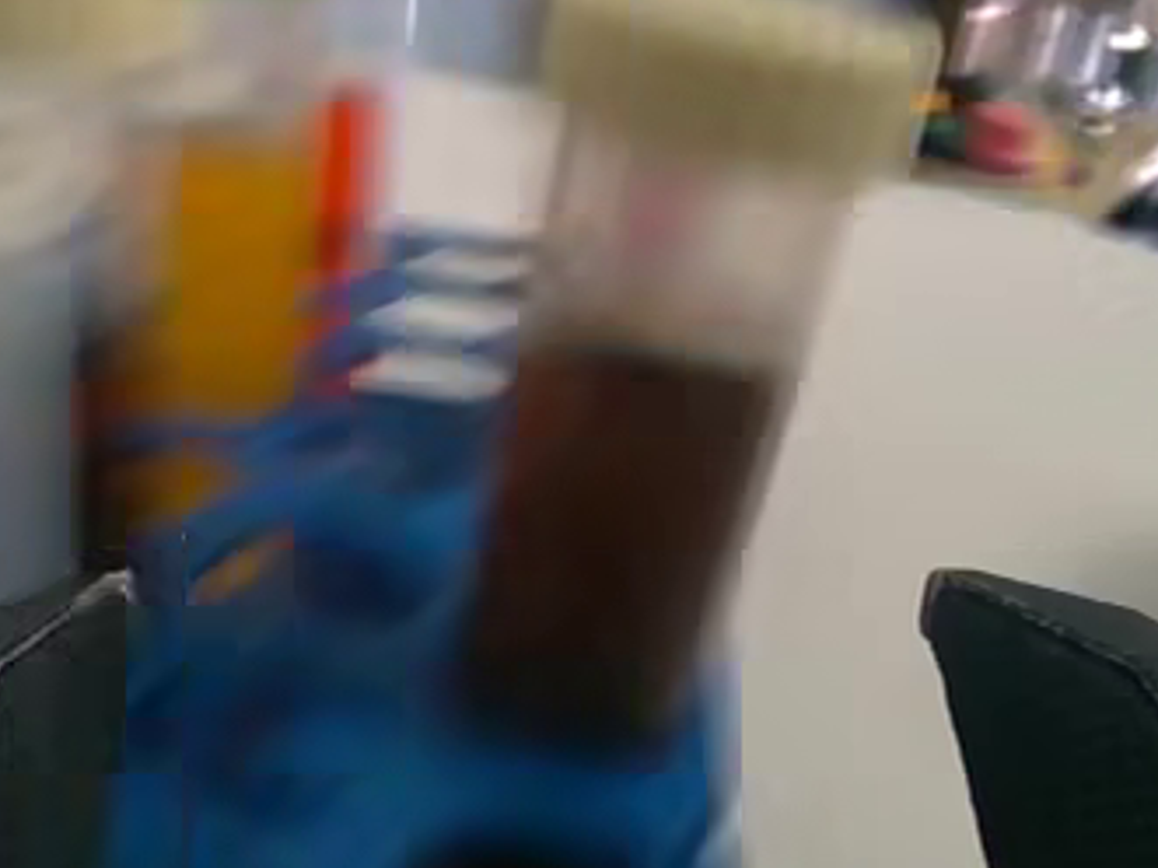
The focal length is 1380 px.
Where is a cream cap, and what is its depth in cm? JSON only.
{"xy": [806, 82], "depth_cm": 12.5}
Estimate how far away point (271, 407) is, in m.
0.232
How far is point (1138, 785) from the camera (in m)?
0.074
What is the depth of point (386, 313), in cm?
27.1
